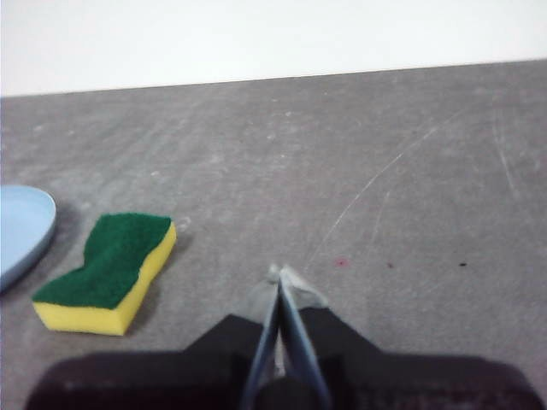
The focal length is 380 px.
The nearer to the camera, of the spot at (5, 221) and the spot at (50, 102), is the spot at (5, 221).
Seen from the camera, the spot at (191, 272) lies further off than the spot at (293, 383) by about 241 millimeters.
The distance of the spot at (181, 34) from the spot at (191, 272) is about 585 millimeters.
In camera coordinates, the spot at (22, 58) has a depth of 803 millimeters.
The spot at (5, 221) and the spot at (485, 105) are 614 millimeters apart.
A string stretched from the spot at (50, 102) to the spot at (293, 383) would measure 873 millimeters.
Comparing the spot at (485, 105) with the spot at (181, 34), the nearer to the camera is the spot at (485, 105).
